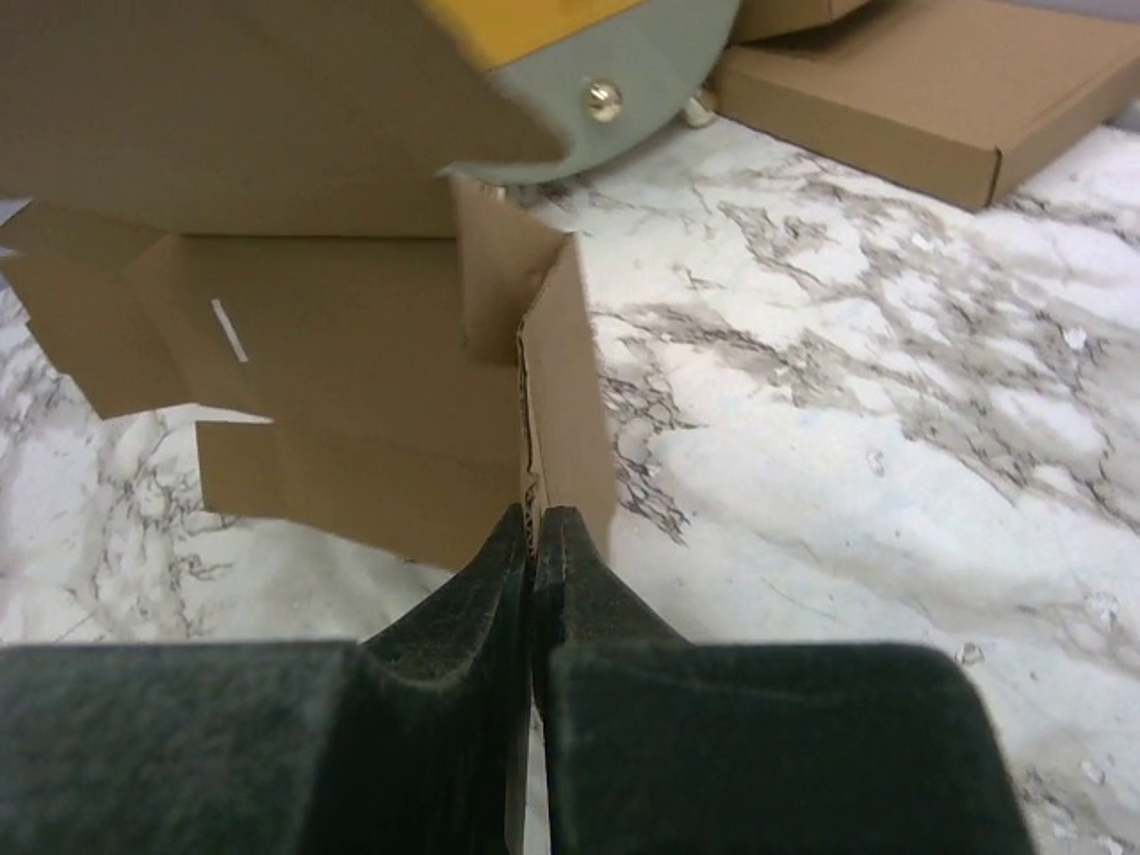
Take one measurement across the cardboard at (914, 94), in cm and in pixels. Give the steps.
Actual size: about 20.8 cm
Endpoints: (722, 64), (1098, 124)
Apparent size = sqrt((1098 - 722)^2 + (124 - 64)^2) = 381 px
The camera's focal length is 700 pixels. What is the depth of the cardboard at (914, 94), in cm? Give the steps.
Depth = focal length * actual size / apparent size = 700 * 20.8 / 381 = 38.2 cm
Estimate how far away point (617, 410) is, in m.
0.324
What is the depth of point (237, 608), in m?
0.305
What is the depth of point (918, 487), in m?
0.264
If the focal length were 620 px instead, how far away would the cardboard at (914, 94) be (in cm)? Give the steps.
Depth = focal length * actual size / apparent size = 620 * 20.8 / 381 = 33.8 cm
